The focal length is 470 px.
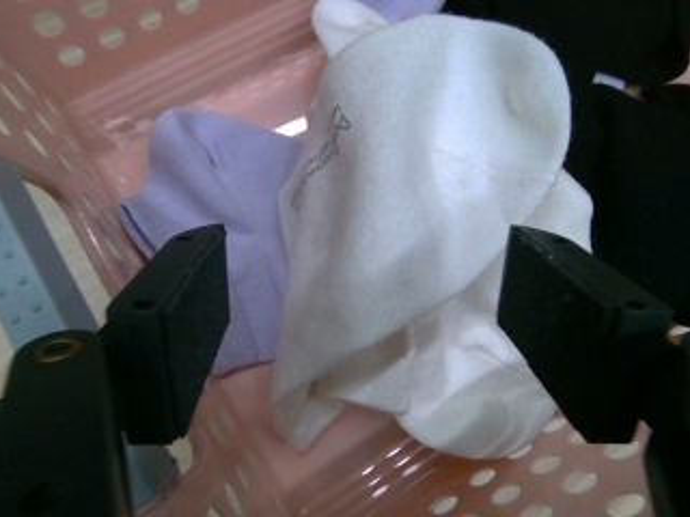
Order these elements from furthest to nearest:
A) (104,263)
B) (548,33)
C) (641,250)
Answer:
(548,33) → (641,250) → (104,263)

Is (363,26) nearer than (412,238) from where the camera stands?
No

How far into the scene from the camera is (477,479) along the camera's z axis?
15.2 cm

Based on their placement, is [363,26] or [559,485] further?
[363,26]

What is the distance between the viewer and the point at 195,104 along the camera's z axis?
7.23 inches

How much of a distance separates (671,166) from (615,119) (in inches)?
1.05

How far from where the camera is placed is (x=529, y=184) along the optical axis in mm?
135

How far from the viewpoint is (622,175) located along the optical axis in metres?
0.170

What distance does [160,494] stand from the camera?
82 millimetres

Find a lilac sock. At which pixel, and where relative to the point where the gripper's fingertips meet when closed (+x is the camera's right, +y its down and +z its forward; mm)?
(218, 184), offset (-54, -29, 59)

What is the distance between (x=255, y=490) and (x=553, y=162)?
13.1 cm

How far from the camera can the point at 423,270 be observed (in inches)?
4.96

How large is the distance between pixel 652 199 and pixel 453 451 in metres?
0.113

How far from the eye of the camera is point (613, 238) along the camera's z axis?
16.2cm

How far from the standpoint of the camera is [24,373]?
0.203ft

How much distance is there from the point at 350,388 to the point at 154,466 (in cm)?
7.1

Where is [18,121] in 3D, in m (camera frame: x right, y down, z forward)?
(-0.085, -0.036, 0.119)

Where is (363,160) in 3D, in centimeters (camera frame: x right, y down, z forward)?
(0.5, -2.7, 13.1)

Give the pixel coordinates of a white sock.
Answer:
(419, 203)
